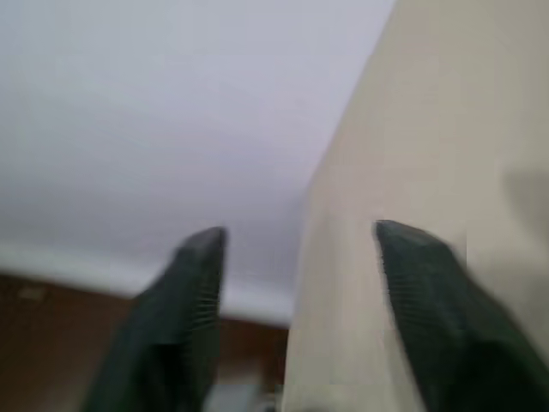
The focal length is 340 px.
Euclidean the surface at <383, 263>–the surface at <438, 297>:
1.2in
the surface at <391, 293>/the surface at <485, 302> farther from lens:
the surface at <391, 293>
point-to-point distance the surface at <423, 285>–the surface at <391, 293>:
0.8in
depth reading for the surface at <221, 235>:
3.9in
